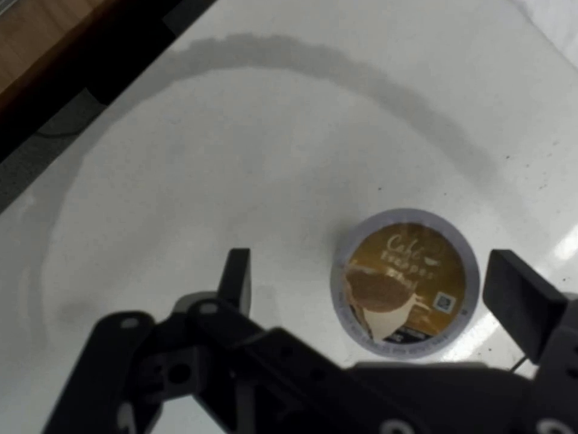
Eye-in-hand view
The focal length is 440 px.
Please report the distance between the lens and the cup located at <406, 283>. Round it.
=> 15 cm
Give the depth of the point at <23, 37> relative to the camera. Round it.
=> 28 cm
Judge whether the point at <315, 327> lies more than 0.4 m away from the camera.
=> no
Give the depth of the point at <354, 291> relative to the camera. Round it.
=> 15 cm
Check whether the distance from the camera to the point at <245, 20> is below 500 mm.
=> yes
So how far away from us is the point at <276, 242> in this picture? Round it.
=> 19 cm
